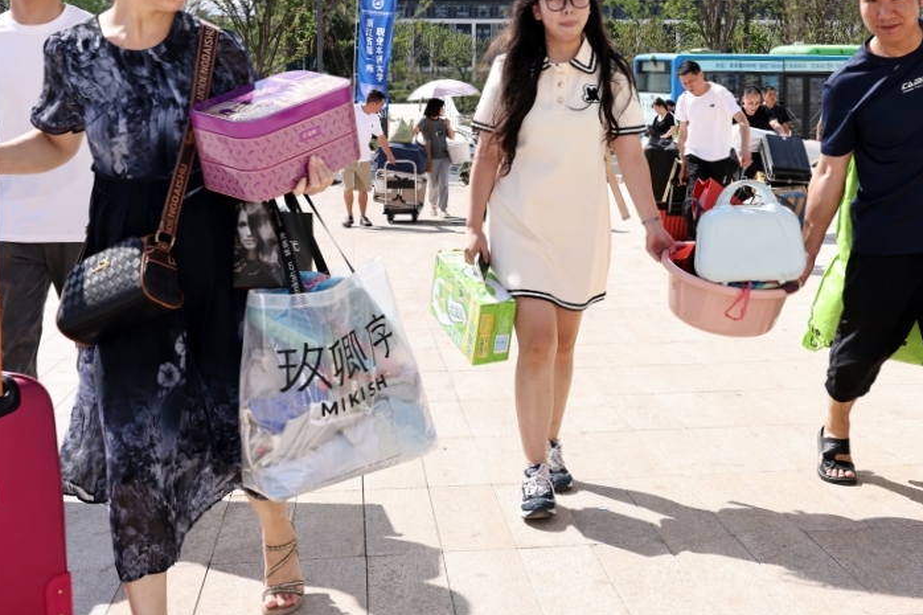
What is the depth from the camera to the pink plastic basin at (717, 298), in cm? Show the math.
Edges: (663, 266), (788, 295)
Real span across the line of sight: about 38.1 cm
Span in the image = sqrt((788 - 663)^2 + (295 - 266)^2) = 128 px
Focal length: about 1200 px
Depth = focal length * real span / span in the image = 1200 * 38.1 / 128 = 357.2 cm
